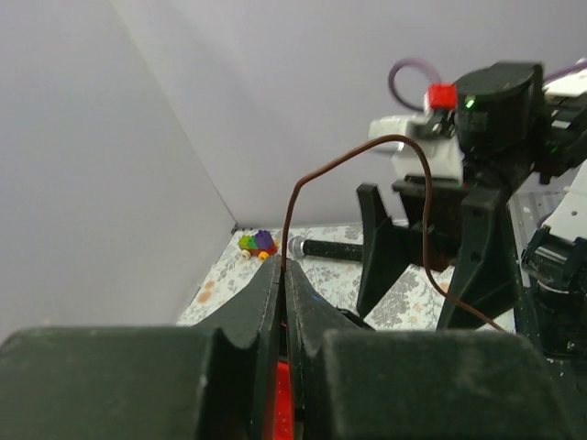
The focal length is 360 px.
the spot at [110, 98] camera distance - 77.3 cm
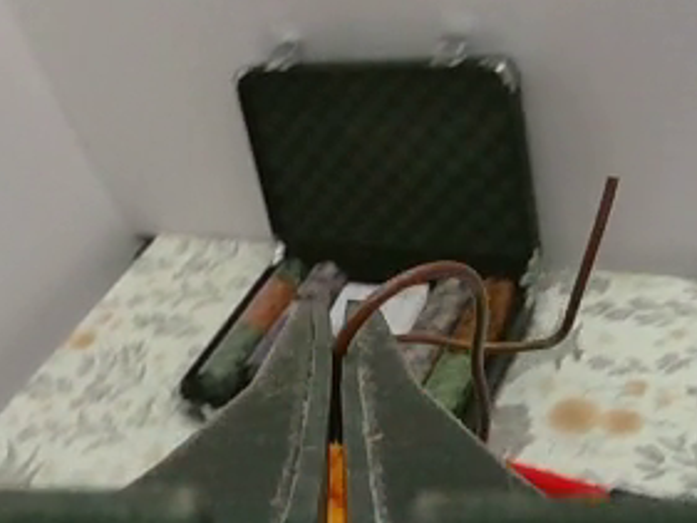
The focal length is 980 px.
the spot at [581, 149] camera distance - 88.1 cm
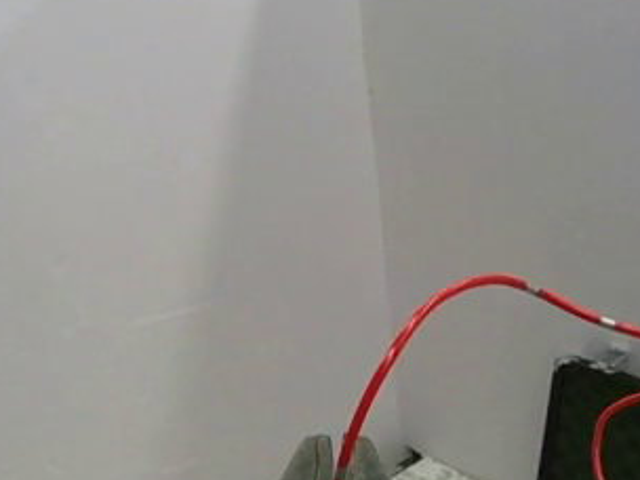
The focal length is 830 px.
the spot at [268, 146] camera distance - 97.4 cm
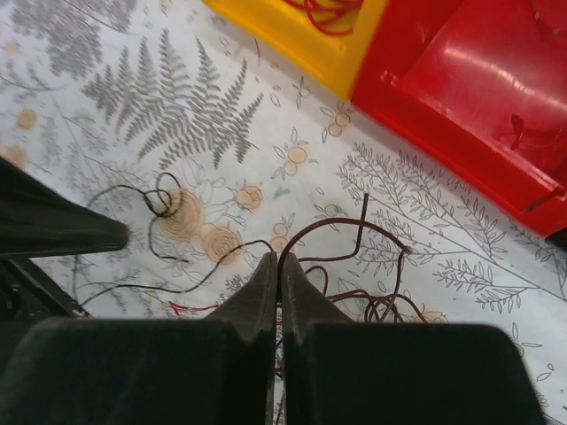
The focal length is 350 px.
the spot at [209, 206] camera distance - 25.0 cm
